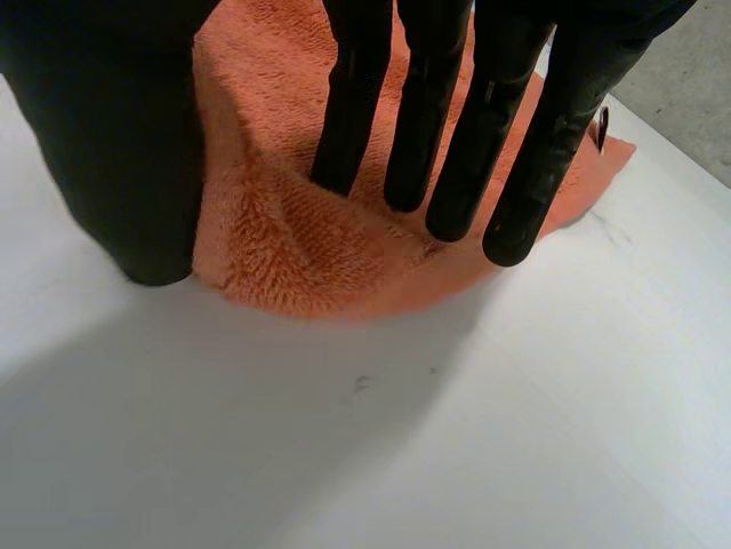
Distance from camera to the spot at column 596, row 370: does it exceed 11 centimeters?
Yep

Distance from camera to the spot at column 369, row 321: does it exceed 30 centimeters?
Nope

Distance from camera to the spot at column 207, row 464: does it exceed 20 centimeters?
Nope

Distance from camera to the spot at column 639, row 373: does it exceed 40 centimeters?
Nope

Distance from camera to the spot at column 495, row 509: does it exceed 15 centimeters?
Nope

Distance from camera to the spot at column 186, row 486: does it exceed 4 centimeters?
Yep

